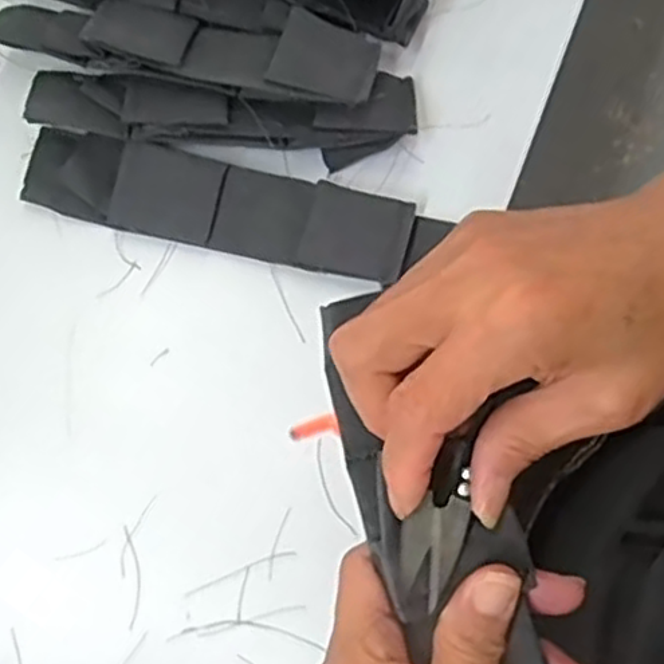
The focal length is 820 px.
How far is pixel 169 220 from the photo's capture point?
0.417 metres

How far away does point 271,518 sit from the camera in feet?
1.320

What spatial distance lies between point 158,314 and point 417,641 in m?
0.220

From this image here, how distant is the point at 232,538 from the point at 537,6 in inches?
13.05

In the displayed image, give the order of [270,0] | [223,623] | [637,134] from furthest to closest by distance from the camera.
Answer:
[637,134], [270,0], [223,623]

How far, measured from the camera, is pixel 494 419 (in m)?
0.247

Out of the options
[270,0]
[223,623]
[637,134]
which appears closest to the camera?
[223,623]

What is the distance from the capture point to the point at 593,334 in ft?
0.722

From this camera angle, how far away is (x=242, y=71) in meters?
0.412

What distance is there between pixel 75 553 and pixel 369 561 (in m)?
0.186

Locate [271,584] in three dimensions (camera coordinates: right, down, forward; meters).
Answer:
(-0.029, 0.121, 0.395)

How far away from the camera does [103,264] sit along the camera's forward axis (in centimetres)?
41.7

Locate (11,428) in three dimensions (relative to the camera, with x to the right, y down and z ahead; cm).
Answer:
(-16.0, 4.8, 39.9)

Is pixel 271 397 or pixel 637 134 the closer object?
pixel 271 397

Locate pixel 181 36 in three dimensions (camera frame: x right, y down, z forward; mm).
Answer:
(-79, -154, 422)

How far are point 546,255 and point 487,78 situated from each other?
9.77 inches

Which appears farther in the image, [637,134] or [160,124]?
[637,134]

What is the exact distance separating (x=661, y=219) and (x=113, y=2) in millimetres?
316

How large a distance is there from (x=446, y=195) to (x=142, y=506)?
224 millimetres

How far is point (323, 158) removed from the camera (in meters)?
0.432

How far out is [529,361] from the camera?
0.717 ft

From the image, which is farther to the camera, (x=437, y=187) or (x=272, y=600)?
(x=437, y=187)

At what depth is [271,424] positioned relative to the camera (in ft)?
1.350
